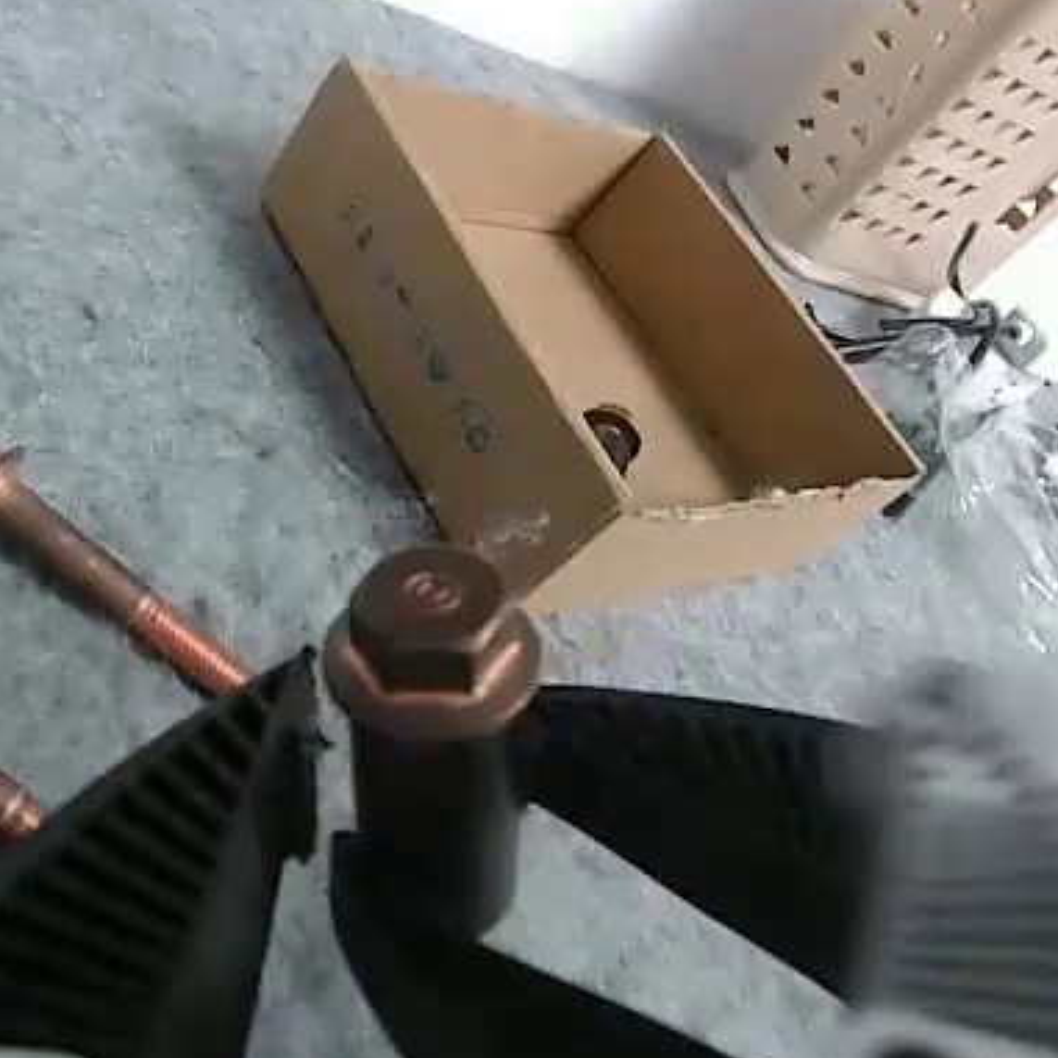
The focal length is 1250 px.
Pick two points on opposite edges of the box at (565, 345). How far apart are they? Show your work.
Physical size ~ 18.5 cm
Edges: (342, 61), (748, 576)
Size in the image = sqrt((748 - 342)**2 + (576 - 61)**2) = 656 px
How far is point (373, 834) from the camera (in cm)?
12.3
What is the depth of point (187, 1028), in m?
0.087
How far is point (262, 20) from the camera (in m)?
0.444
